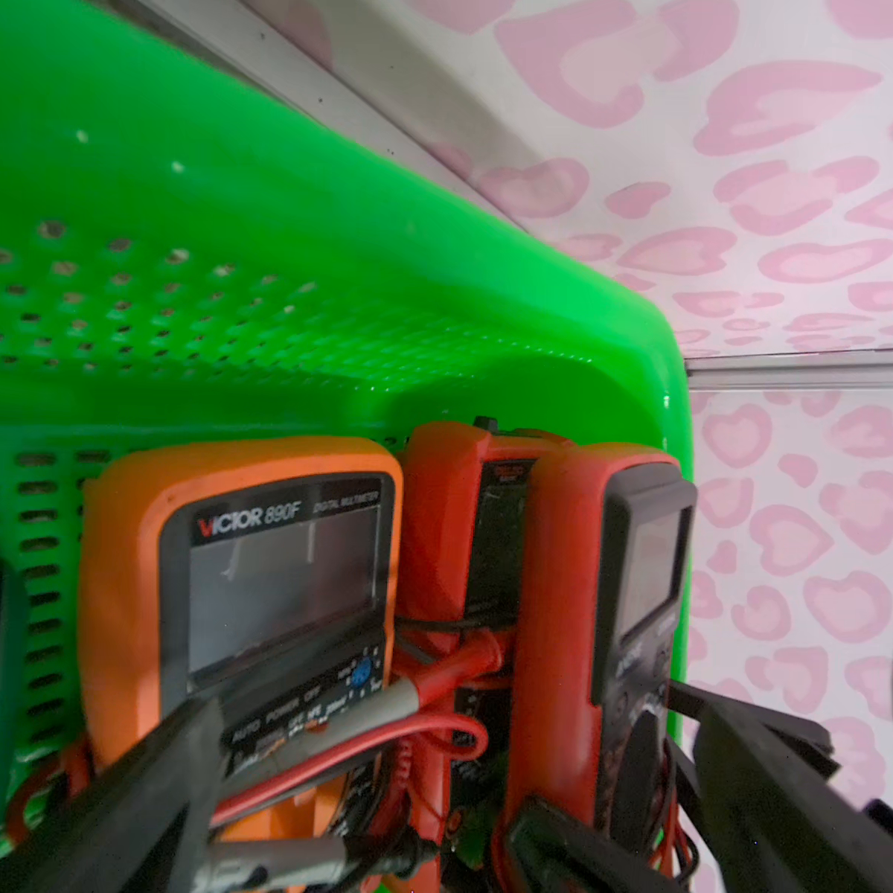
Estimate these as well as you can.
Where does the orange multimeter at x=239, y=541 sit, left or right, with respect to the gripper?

left

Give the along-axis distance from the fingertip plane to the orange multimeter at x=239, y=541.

About 0.028 m, forward only.

